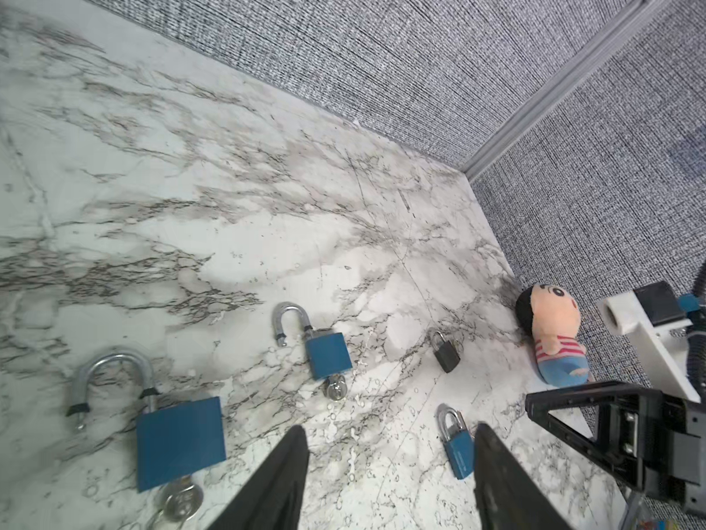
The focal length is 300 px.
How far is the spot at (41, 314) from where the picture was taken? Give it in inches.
8.1 in
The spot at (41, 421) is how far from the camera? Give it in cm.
18.3 cm
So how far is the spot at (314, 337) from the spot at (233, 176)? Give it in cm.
18.3 cm
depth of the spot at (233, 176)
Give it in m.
0.335 m
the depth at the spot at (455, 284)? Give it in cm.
47.0 cm
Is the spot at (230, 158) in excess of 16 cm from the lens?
yes
